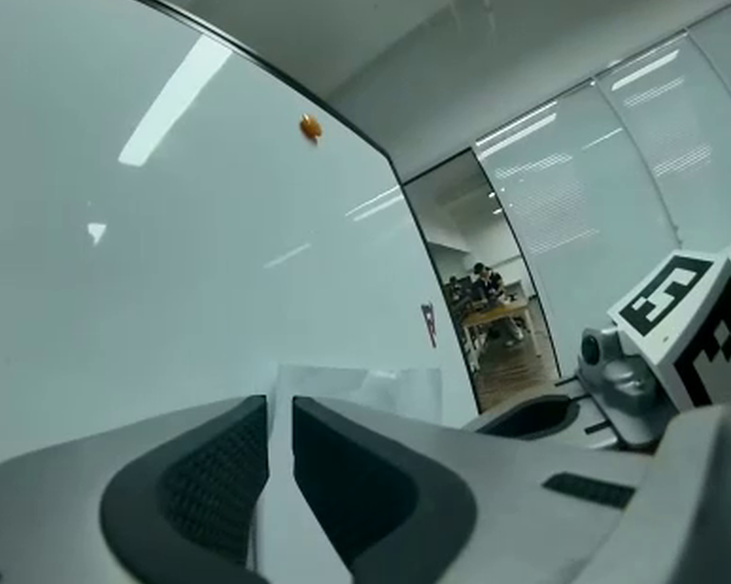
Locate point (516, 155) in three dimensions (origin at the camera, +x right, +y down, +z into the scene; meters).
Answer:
(1.262, -1.040, 2.126)

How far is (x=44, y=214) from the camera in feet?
0.18

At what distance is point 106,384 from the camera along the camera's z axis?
0.222ft

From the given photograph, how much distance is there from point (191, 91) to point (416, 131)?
8.581 feet

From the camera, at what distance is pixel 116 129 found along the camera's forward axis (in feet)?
0.28

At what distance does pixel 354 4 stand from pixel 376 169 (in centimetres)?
224.1

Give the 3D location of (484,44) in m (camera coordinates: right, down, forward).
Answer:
(1.155, -2.030, 1.940)

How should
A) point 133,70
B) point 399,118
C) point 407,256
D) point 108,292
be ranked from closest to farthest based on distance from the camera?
point 108,292, point 133,70, point 407,256, point 399,118

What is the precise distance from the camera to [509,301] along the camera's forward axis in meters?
2.71

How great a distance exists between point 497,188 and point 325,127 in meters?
2.30

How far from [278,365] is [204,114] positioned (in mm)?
165

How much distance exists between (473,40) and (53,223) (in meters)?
3.05

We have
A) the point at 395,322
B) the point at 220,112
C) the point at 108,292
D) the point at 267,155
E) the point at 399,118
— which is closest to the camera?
the point at 108,292

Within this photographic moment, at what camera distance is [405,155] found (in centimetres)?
242.7

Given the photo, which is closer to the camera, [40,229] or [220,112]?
[40,229]

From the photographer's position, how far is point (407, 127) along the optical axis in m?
2.36

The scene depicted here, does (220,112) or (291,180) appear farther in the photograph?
(291,180)

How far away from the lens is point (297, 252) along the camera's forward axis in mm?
187

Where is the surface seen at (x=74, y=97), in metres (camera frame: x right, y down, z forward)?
(-0.127, -0.088, 0.067)

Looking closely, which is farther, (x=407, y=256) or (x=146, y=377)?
(x=407, y=256)

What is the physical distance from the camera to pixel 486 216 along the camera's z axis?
2.46m

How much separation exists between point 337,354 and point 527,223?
2440mm

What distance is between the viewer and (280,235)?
176 mm
